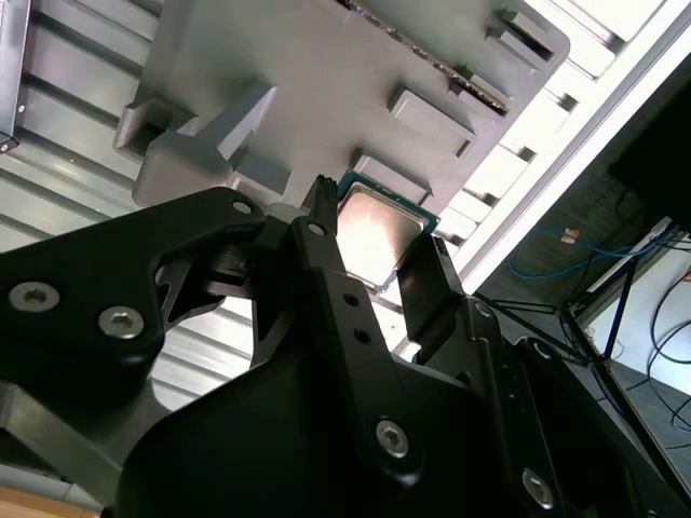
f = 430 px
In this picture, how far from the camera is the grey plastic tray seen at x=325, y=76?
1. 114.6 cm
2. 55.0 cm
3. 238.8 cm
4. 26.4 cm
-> 4
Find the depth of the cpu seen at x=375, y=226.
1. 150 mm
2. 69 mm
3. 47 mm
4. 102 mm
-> 1
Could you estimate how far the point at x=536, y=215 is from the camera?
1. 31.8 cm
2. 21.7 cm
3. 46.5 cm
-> 1
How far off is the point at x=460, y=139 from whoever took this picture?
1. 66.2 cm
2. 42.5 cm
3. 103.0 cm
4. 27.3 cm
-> 4
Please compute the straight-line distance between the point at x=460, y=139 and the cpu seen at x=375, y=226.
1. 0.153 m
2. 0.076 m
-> 1
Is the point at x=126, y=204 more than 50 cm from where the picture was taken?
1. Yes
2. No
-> 2
